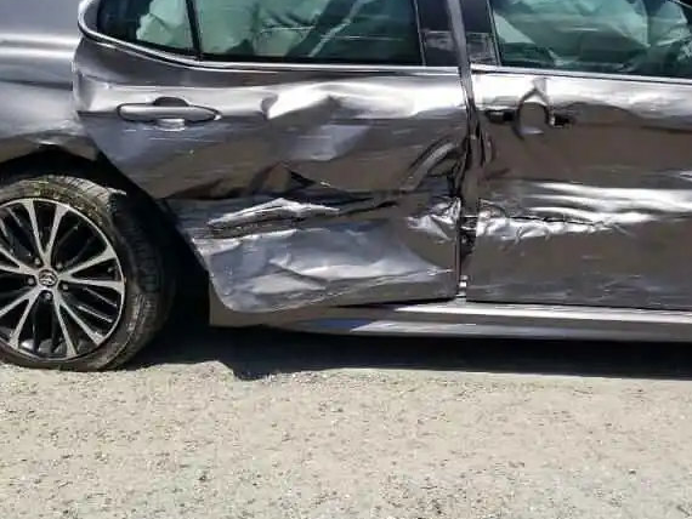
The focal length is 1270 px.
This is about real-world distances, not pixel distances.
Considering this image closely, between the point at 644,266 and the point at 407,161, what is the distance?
0.85m

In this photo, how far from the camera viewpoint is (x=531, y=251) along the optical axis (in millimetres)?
4154

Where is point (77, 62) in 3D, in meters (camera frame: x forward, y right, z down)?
(4.29, -0.88, -0.65)

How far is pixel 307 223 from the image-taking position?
4.27 meters

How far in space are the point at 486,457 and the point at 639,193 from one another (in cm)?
100

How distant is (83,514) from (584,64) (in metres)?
2.08

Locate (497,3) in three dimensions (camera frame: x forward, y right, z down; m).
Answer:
(4.16, 0.50, -0.85)

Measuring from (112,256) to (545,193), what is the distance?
1.47 m

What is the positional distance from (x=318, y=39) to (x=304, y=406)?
4.02ft

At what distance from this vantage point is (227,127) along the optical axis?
4.19 metres

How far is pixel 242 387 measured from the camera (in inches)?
174

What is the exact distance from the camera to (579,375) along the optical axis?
445 centimetres

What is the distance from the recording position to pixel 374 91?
4147mm

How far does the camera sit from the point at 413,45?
4181 mm

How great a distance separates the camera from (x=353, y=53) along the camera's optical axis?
422 cm

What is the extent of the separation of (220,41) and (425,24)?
0.69m

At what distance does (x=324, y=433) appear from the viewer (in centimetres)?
406

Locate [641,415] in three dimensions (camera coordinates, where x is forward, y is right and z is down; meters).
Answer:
(4.13, 0.98, 0.52)
